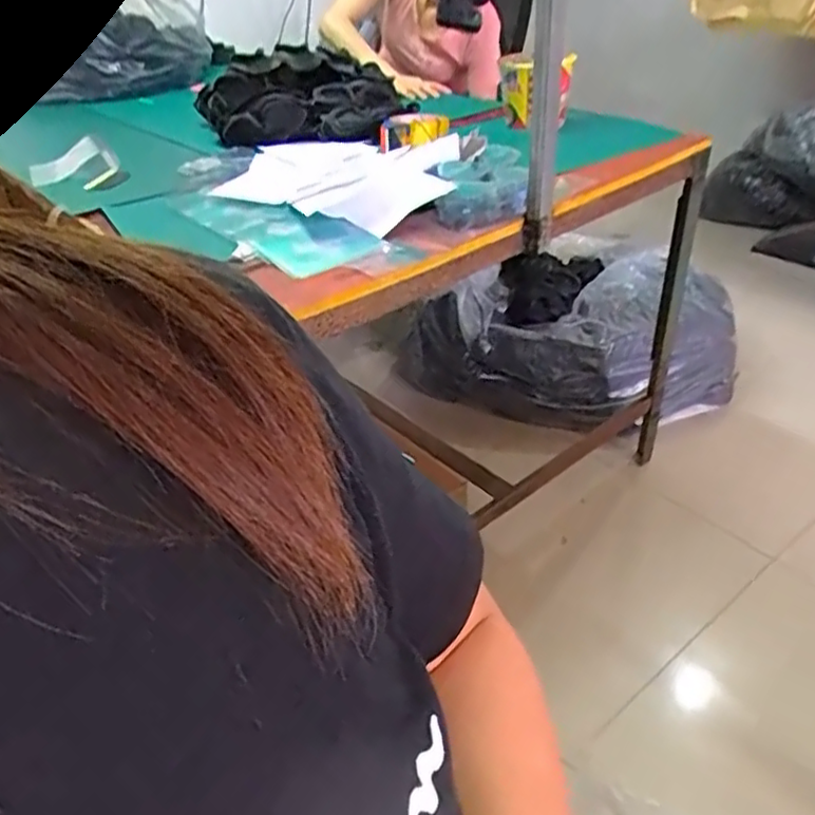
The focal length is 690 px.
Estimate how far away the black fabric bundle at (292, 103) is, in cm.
128.5
